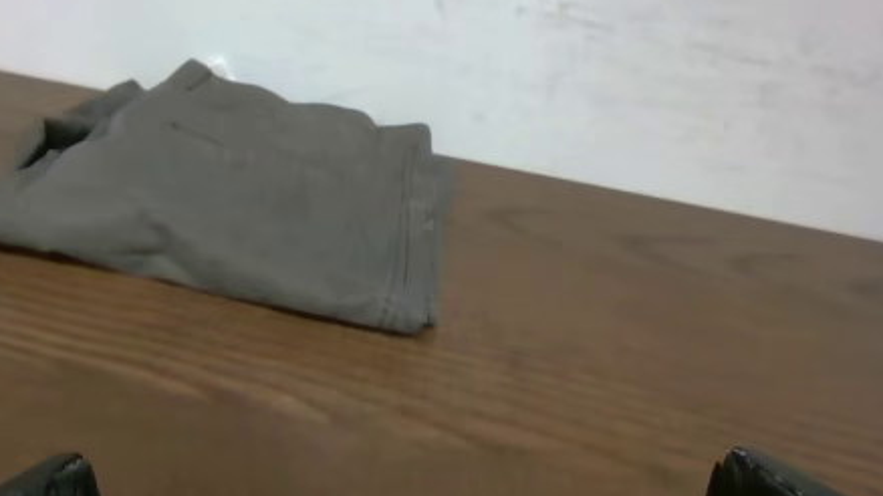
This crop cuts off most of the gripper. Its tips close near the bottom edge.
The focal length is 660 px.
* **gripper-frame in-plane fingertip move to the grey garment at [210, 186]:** 12.7cm to the left, then 7.4cm down
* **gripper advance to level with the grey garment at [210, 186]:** 33.0cm
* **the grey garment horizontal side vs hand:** left
